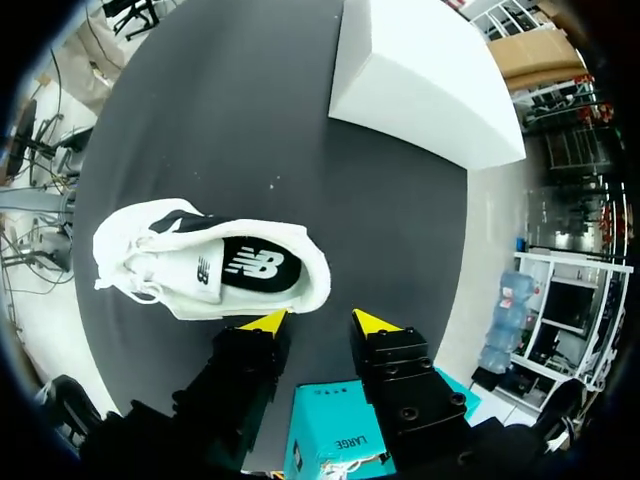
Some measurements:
Q1. Find the distance between the tongue near <199, 271> and the camera. Round it.
A1. ~0.15 meters

Q2. Is the spot at <155, 226> more remote from the camera than the spot at <202, 210>? Return a boolean.
A2. false

Q3. nearer the camera? the spot at <232, 68> or the spot at <475, 328>
A3. the spot at <232, 68>

Q4. For this image, determine the depth of the spot at <442, 270>. Round it.
A4. ~0.33 meters

Q5. How far apart are the spot at <194, 174> and the tongue near <199, 271> in real space, point to point? Round it.
A5. ~0.14 meters

Q6. Check whether the distance from the camera to the spot at <280, 189> is below 0.2 meters. Return a boolean.
A6. false

Q7. In three-dimensional space, how far apart are the spot at <442, 270> and the spot at <202, 210>? Round it.
A7. ~0.39 meters

